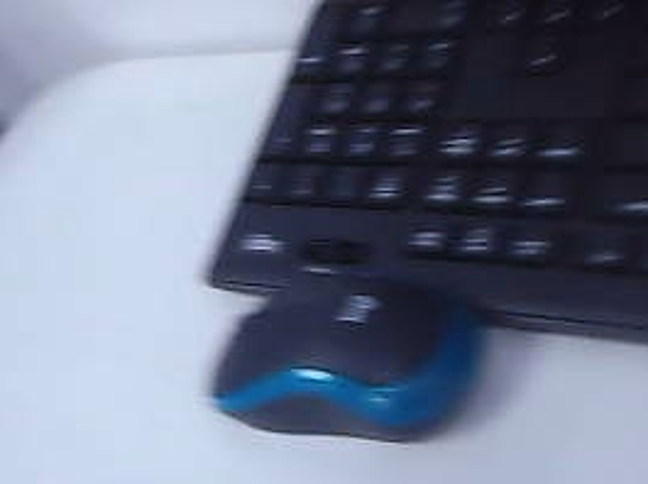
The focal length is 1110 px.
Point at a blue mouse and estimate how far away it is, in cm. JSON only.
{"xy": [346, 355], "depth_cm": 34.5}
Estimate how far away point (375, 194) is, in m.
0.405
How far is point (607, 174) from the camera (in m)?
0.363
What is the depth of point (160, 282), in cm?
46.8
